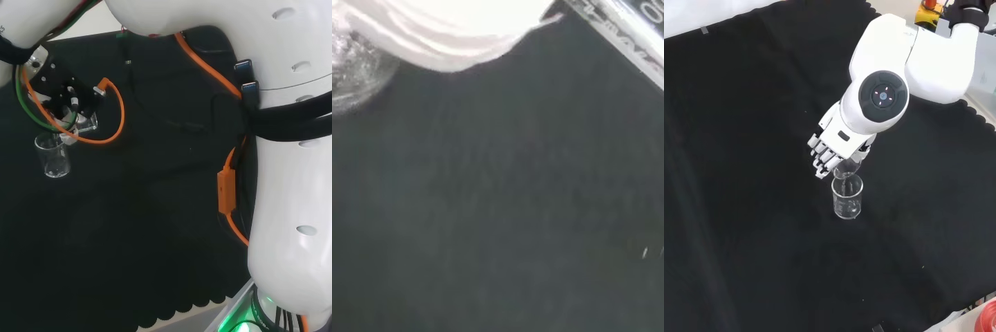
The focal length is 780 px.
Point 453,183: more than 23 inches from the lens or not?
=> No
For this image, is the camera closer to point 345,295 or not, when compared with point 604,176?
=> Yes
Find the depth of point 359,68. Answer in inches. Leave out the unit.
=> 9.4
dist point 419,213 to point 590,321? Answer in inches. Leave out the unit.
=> 2.6
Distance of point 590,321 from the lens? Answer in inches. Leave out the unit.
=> 9.9
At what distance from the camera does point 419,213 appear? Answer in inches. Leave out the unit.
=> 9.5
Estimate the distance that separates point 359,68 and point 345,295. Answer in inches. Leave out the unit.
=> 2.6
